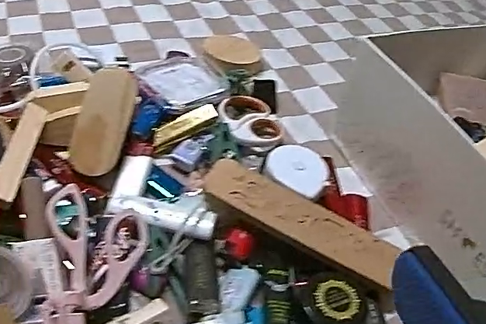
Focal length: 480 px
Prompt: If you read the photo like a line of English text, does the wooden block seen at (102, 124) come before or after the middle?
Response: before

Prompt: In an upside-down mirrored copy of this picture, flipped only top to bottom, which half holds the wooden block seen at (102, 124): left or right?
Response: left

